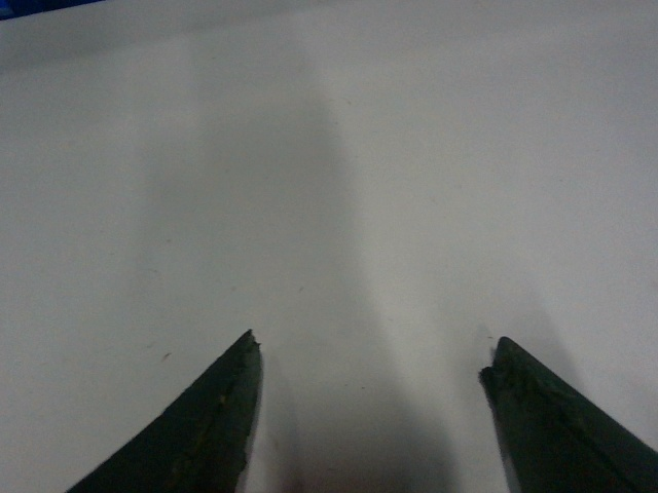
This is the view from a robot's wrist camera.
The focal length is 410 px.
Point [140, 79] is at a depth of sixteen centimetres.
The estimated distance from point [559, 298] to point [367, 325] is five centimetres.
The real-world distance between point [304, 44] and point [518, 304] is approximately thirteen centimetres.
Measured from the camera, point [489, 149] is fourteen centimetres away.
